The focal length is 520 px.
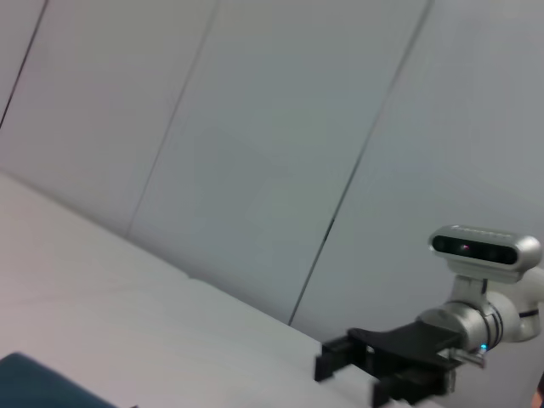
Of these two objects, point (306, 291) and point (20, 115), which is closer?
point (306, 291)

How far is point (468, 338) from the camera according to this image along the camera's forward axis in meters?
0.481

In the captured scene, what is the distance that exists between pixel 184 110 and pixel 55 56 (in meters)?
0.320

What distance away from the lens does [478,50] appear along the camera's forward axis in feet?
2.744

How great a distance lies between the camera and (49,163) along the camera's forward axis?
109.8 cm

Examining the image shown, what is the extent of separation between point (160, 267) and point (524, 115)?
2.151 feet

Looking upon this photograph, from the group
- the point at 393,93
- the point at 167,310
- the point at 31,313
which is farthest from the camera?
the point at 393,93

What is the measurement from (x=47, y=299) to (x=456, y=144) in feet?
2.117

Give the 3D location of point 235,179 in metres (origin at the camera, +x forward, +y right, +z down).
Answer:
(0.967, -0.057, -0.052)

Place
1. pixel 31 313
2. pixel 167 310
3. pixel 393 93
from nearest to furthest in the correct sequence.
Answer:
pixel 31 313 < pixel 167 310 < pixel 393 93

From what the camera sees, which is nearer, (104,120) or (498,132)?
(498,132)

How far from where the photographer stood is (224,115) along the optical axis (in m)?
0.977

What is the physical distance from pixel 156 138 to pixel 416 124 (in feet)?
1.613

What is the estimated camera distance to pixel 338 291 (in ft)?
2.948

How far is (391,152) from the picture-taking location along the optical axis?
0.876m

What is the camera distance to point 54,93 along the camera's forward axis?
109.4 cm

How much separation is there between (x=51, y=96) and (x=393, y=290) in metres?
0.793

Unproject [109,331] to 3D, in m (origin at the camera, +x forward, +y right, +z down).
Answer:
(0.608, -0.183, 0.144)

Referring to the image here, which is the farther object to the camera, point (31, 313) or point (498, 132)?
point (498, 132)

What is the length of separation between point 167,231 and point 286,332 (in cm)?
31.7

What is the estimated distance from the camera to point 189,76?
100.2cm

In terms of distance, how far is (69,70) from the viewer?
108.3cm

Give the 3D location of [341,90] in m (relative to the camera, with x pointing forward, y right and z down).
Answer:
(0.906, 0.130, -0.204)
